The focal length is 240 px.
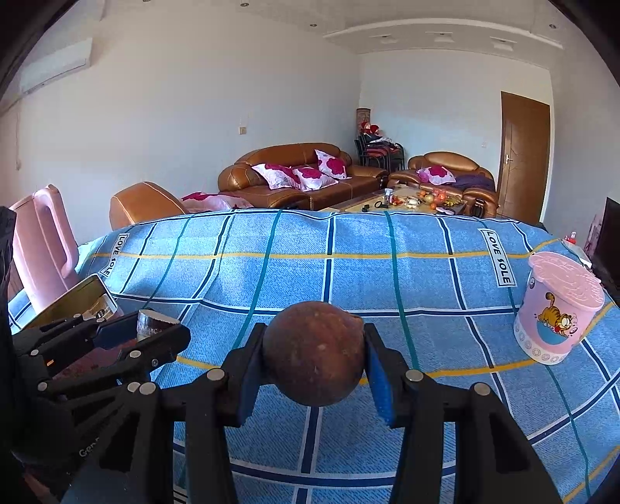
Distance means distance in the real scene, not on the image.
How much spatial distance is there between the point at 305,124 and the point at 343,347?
11.406 feet

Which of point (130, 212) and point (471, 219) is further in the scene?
point (130, 212)

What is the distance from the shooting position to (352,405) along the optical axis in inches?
5.76

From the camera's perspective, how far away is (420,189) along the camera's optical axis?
103.32 inches

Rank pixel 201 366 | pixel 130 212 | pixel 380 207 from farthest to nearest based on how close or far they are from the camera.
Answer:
pixel 380 207
pixel 130 212
pixel 201 366

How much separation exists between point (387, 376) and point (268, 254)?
0.793 feet

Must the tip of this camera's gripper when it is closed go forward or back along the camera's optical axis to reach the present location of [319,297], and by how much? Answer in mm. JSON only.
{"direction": "forward", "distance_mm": 123}

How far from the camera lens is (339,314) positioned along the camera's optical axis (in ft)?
0.328

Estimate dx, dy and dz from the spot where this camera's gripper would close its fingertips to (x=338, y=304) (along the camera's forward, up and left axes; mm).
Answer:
(115, -2, -25)

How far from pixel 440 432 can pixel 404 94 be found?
4.453 meters

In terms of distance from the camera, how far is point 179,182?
198.4cm

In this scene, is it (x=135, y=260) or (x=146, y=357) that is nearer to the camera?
(x=146, y=357)

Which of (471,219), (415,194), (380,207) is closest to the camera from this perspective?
(471,219)

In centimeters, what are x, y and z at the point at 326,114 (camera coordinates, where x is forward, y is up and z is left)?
(310.6, 233.4, -20.7)

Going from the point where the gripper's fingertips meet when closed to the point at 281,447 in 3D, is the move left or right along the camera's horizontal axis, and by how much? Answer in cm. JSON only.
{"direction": "left", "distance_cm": 2.1}

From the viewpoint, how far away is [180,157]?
1.896m

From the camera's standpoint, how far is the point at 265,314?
9.37 inches

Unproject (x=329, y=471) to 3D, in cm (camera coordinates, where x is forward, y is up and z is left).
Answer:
(10.4, -12.4, -1.0)

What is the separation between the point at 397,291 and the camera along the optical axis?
24.9 cm

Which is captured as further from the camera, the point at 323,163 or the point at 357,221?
the point at 323,163

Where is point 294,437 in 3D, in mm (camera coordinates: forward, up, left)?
(128, -112, 12)

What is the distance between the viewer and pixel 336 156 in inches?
120.44

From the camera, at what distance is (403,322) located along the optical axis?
214 mm

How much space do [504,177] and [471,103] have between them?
1.279m

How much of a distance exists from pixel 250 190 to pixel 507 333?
216.7 cm

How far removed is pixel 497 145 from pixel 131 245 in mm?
4224

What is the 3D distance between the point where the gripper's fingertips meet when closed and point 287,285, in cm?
14.3
